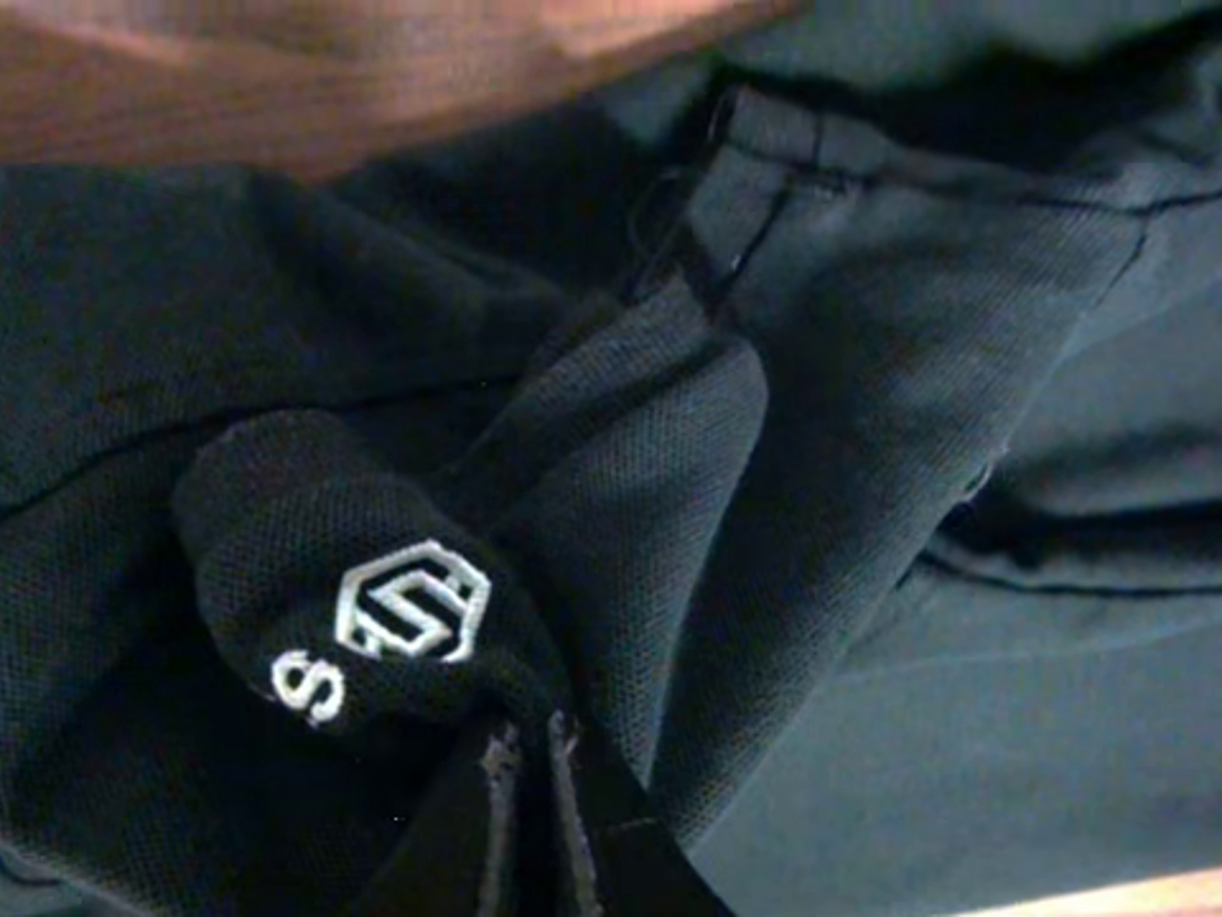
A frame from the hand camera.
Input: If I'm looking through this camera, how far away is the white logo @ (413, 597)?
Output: 0.091 meters
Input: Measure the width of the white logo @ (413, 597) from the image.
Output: 0.016 meters
